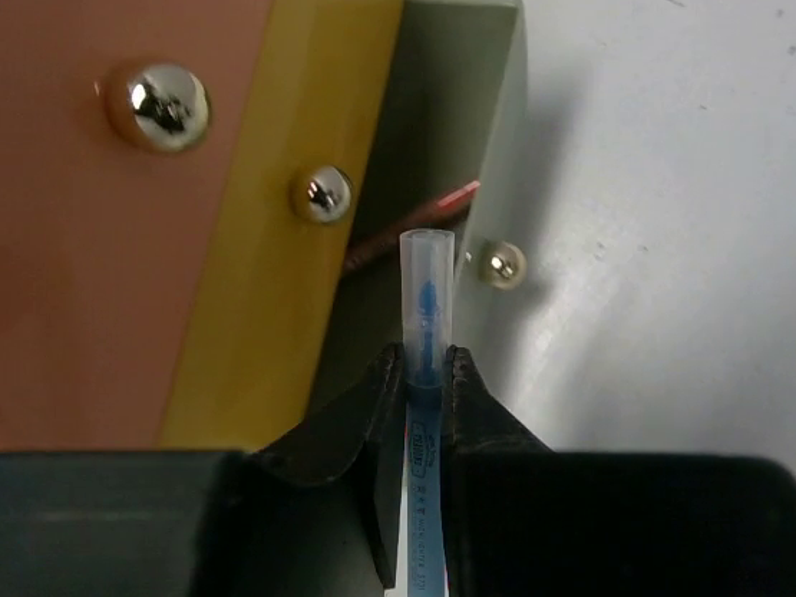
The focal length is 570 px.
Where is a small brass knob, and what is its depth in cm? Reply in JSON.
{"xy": [158, 104], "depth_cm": 12.8}
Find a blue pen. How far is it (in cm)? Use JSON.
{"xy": [425, 248], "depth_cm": 13.5}
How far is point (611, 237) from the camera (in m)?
0.305
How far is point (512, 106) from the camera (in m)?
0.250
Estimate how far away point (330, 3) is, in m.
0.193
